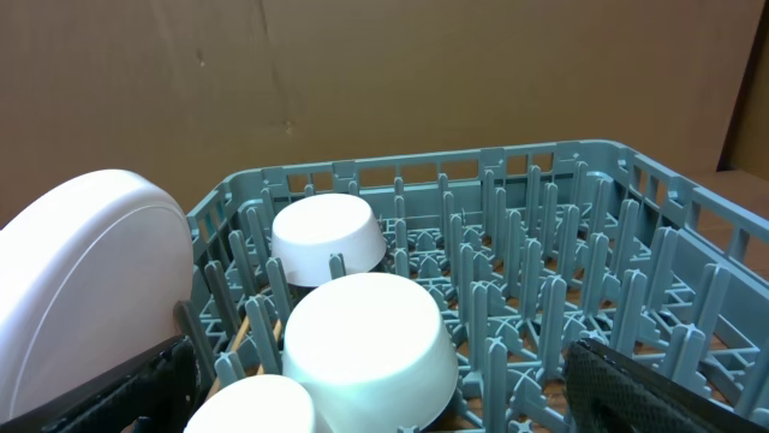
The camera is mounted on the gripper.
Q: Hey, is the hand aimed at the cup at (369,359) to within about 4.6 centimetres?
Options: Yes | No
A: No
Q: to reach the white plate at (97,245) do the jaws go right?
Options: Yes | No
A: No
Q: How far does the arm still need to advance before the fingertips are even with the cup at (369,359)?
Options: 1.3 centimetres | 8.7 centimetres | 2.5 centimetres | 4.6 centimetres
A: 8.7 centimetres
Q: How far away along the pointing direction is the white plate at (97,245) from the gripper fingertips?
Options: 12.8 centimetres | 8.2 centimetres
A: 8.2 centimetres
